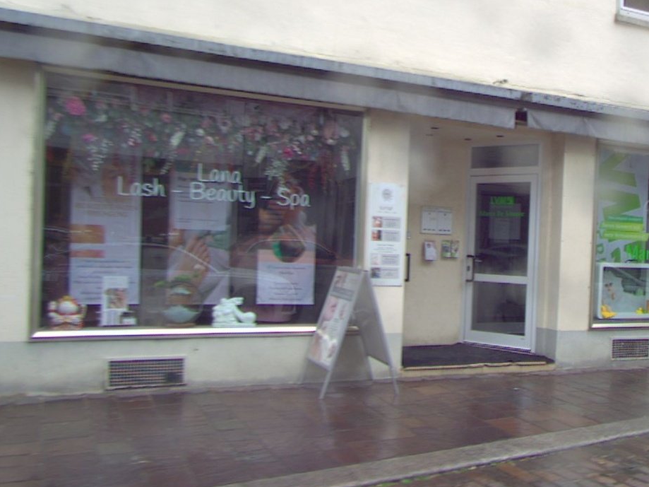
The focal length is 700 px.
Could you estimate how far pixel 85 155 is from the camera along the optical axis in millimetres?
6811

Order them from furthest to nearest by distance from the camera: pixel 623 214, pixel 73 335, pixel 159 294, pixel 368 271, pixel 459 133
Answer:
pixel 459 133
pixel 623 214
pixel 159 294
pixel 368 271
pixel 73 335

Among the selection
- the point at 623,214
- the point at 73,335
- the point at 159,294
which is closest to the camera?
the point at 73,335

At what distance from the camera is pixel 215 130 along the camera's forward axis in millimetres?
6742

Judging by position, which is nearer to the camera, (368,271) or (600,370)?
(368,271)

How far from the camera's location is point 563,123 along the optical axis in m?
7.48

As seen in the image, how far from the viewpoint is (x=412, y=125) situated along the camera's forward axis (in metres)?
8.21

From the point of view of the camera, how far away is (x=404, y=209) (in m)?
8.51

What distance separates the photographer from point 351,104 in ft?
22.9

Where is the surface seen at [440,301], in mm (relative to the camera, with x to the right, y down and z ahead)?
(1474, 706, 8700)

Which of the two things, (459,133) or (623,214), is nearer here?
(623,214)

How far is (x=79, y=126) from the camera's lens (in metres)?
6.90

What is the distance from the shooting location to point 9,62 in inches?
240

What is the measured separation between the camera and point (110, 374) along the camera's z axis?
6308mm

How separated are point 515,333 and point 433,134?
2577 mm

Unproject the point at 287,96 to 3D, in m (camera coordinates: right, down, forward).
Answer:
(-0.33, -1.33, 6.70)

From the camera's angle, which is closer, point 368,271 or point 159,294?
point 368,271

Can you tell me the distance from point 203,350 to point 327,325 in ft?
3.70

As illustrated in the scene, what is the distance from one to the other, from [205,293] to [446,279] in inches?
123

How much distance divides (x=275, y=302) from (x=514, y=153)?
4448mm

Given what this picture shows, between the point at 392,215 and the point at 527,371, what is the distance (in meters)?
2.45

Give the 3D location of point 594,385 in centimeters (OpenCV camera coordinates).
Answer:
(317, 160, 778)

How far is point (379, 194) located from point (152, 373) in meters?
2.66
